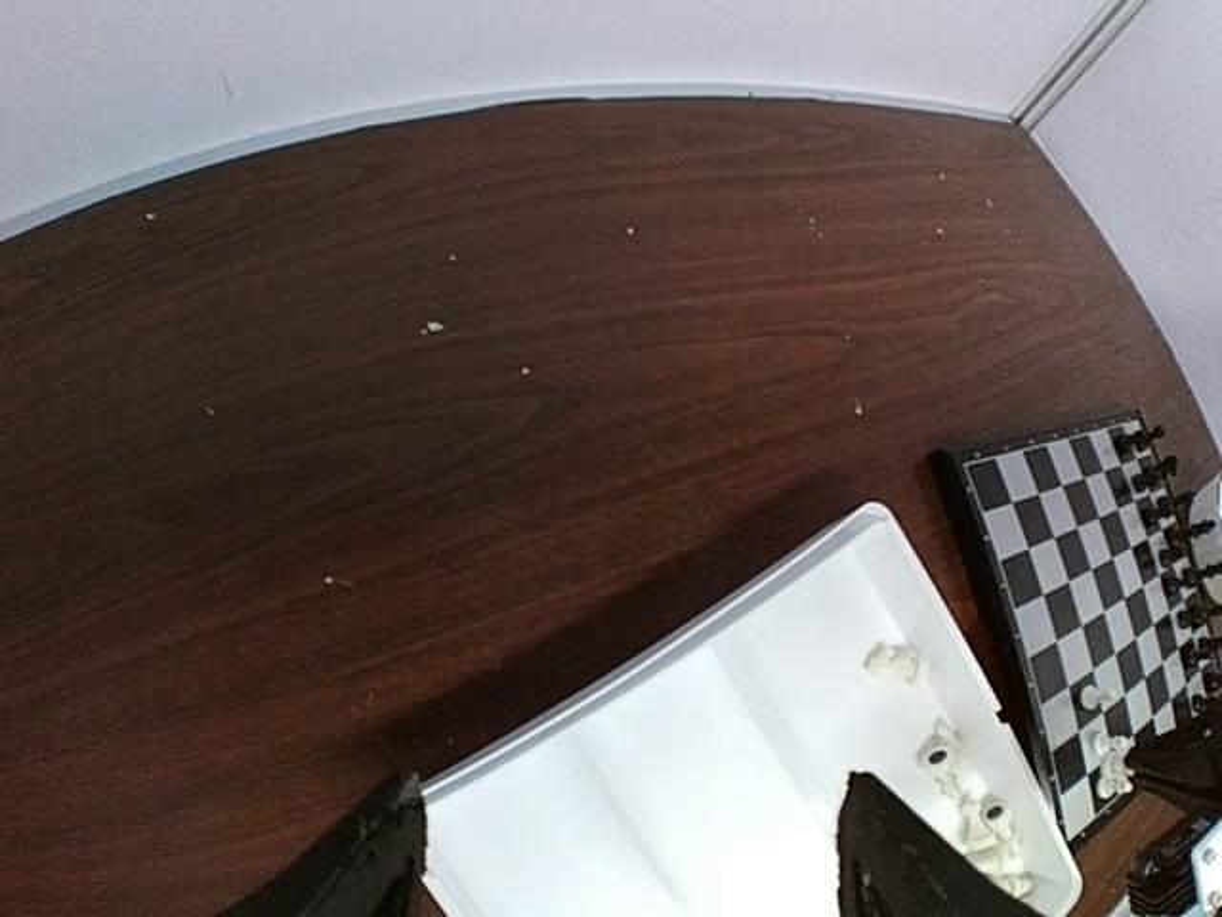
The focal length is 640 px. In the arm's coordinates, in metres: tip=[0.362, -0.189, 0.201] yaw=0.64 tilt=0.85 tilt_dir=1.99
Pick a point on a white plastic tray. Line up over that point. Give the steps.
White plastic tray: at (676, 791)
Going straight down, the gripper lands at: (528, 760)
Offset right in the image ≈ 0.069 m
Offset up in the image ≈ -0.015 m
Image right, in the arm's axes = (cos(yaw), sin(yaw)) = (cos(0.64), sin(0.64)) = (0.802, 0.597)
Image up, in the arm's axes = (-sin(yaw), cos(yaw)) = (-0.597, 0.802)
Move = offset right × image right + offset up × image up = 0.069 × (0.802, 0.597) + (-0.015) × (-0.597, 0.802) = (0.064, 0.029) m
Target = tip + move = (0.362, -0.189) + (0.064, 0.029) = (0.426, -0.160) m
Distance to move = √(0.064² + 0.029²) = 0.070 m
Already lined up (within 0.02 m)? 0.070 ≥ 0.02, so no
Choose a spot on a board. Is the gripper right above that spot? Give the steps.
Board: at (1062, 554)
Going straight down, the gripper lands at: (528, 760)
Offset right in the image ≈ 0.340 m
Offset up in the image ≈ 0.107 m
Image right, in the arm's axes = (cos(yaw), sin(yaw)) = (cos(0.64), sin(0.64)) = (0.802, 0.597)
Image up, in the arm's axes = (-sin(yaw), cos(yaw)) = (-0.597, 0.802)
Move = offset right × image right + offset up × image up = 0.340 × (0.802, 0.597) + 0.107 × (-0.597, 0.802) = (0.209, 0.289) m
Target = tip + move = (0.362, -0.189) + (0.209, 0.289) = (0.571, 0.100) m
Distance to move = √(0.209² + 0.289²) = 0.357 m
Lined up (within 0.02 m)? 0.357 ≥ 0.02, so no
